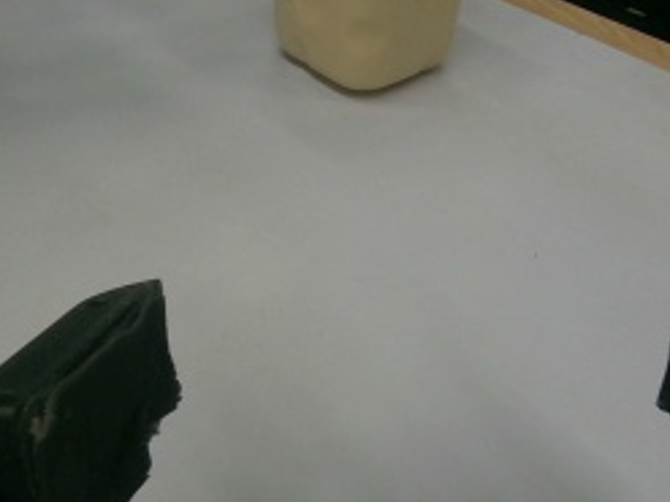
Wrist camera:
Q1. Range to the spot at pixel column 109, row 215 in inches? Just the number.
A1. 9.6

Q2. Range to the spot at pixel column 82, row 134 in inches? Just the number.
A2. 11.2

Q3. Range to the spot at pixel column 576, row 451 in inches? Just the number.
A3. 7.0

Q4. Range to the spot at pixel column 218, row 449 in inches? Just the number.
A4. 6.9

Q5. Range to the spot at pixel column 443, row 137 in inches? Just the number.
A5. 11.9

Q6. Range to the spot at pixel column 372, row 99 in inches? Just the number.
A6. 12.8

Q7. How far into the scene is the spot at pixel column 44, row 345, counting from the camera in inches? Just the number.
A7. 2.8

